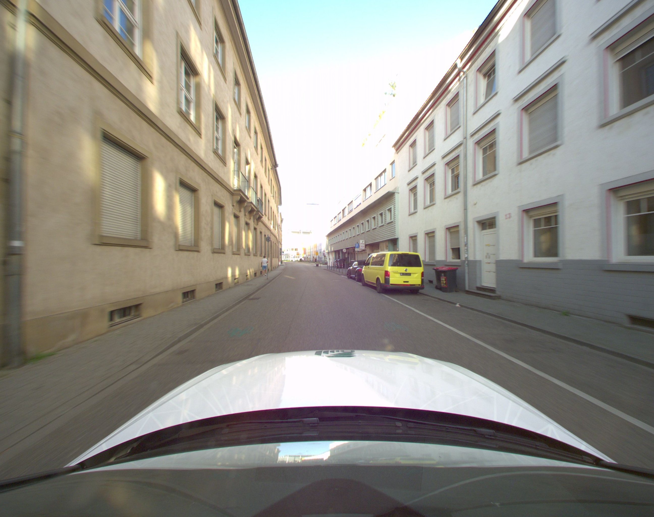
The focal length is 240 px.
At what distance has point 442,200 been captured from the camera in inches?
484

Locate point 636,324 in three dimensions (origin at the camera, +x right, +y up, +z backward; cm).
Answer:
(620, -136, -498)

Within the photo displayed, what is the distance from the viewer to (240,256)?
14.7 meters

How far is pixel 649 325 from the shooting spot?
5.07 meters

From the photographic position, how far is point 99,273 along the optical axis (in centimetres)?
469

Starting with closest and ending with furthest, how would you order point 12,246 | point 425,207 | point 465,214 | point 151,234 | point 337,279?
point 12,246
point 151,234
point 465,214
point 425,207
point 337,279

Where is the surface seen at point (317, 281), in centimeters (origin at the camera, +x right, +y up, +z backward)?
(-91, -160, -1614)

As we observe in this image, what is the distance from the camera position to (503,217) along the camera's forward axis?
27.5 feet

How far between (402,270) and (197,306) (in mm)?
7873

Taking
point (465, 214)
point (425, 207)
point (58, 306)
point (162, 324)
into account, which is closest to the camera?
point (58, 306)

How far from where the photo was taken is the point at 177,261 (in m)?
7.50

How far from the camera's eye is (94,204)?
15.1 feet

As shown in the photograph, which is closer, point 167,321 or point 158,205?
point 167,321

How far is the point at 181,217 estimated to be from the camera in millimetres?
8014

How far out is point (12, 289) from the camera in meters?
3.42

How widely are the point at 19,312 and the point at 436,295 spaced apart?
1101 centimetres

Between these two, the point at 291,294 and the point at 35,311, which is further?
the point at 291,294

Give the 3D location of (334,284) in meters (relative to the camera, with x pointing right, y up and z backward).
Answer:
(0.21, -1.62, -14.62)

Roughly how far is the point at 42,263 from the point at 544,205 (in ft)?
36.1

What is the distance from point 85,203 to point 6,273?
1565 mm

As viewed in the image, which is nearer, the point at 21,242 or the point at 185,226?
the point at 21,242

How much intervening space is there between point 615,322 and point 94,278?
1062cm

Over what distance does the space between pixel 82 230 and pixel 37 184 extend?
0.94m
